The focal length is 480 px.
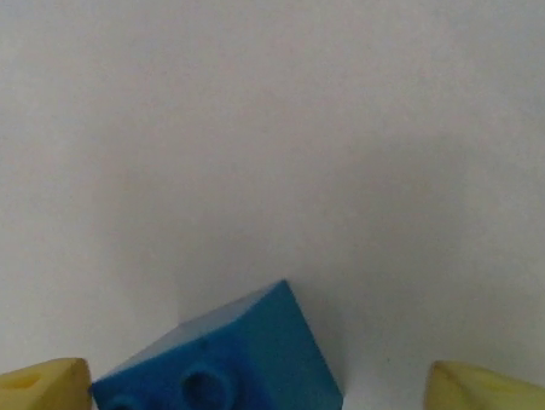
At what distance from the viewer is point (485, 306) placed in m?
0.102

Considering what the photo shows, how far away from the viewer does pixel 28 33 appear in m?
0.126

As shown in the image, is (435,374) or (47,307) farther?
(47,307)

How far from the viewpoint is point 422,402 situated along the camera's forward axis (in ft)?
0.347

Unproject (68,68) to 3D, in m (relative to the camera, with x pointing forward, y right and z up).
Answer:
(0.124, -0.054, 0.036)

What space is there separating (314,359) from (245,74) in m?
0.067

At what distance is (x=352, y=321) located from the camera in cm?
10.9

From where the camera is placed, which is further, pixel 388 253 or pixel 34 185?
pixel 34 185

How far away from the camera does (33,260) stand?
129 mm

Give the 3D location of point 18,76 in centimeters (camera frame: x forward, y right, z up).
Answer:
(12.7, -7.0, 3.5)

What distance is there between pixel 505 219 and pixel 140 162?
8.5 cm

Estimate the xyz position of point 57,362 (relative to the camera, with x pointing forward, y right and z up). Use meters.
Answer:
(0.085, -0.040, -0.029)

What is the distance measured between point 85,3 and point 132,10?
0.046ft

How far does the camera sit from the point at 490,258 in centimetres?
10.2

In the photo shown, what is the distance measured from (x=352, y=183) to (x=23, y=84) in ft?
0.304

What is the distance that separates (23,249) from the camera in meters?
0.129

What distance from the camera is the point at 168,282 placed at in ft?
0.391

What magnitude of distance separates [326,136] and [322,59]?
0.017m

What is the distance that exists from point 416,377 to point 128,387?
0.063m

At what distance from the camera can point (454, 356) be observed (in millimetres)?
104

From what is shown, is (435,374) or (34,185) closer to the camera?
(435,374)
